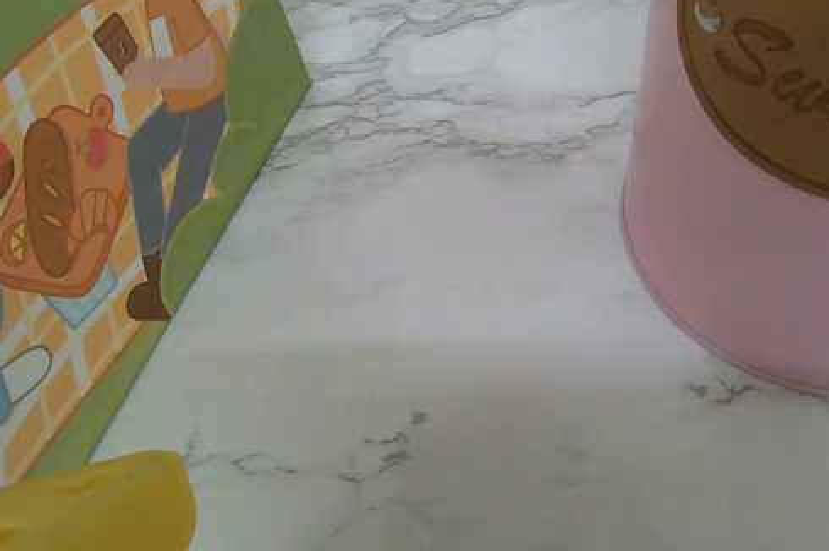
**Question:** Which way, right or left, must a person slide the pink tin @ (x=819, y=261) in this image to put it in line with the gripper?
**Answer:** left

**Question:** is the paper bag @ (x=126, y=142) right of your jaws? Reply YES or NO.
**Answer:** NO

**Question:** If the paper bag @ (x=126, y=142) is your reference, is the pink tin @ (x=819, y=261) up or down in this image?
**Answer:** down

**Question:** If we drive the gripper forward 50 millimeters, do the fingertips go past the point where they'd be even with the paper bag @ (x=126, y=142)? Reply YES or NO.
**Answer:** NO

